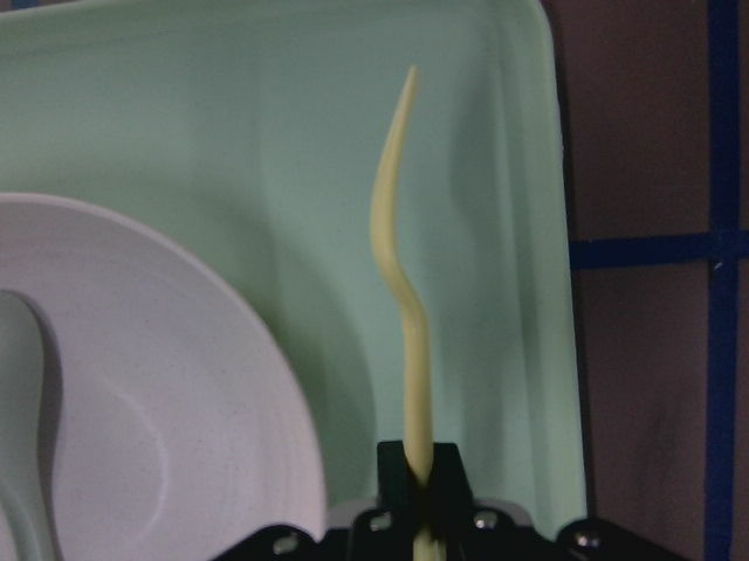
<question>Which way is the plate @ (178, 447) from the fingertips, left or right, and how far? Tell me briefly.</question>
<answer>That's 8.3 cm to the left.</answer>
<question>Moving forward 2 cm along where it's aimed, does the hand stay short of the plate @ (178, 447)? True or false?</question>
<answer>True</answer>
